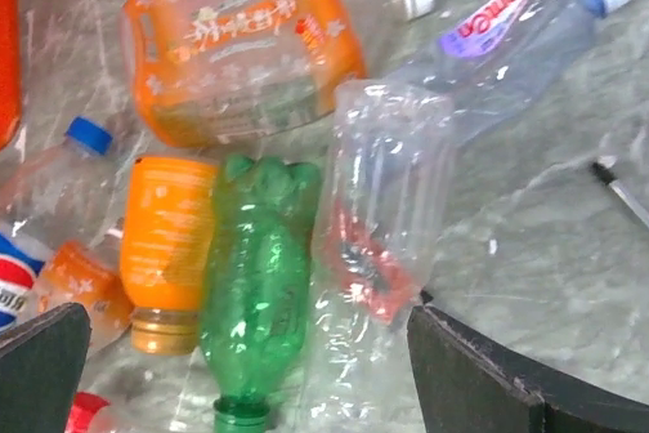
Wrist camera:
Comparing the Pepsi bottle at pixel column 56, row 195 with the green bottle at pixel column 253, row 324, the object farther away from the gripper's fingertips is the Pepsi bottle.
Going from the orange juice bottle at pixel column 169, row 208 to the green bottle at pixel column 253, row 324 in camera left/right, up/down and forward/back terms: 0.048 metres right, 0.063 metres down and 0.019 metres back.
